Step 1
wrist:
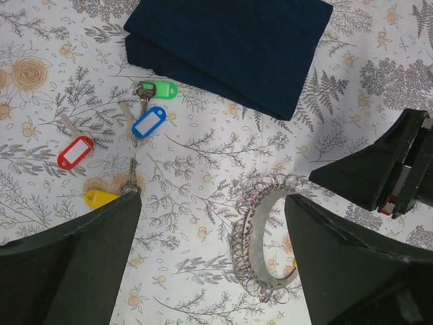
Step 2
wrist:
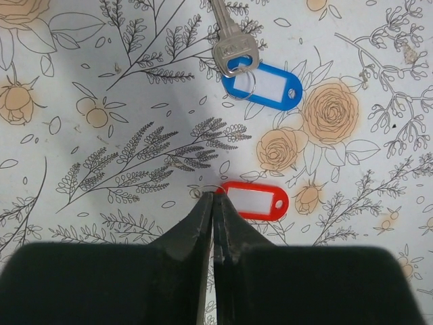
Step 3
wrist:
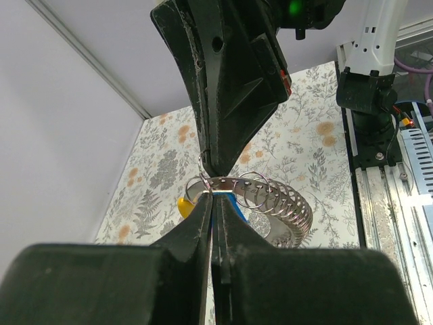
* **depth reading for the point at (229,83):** 17.0 cm
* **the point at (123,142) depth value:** 97.5 cm
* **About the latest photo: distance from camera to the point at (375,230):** 44.0 cm
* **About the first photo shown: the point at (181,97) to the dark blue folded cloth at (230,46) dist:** 8.6 cm
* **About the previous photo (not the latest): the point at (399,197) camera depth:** 18.6 cm
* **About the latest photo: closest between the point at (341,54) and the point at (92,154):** the point at (341,54)
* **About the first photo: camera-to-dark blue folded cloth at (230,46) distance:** 31.8 cm
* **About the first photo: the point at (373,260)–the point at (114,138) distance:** 31.1 cm
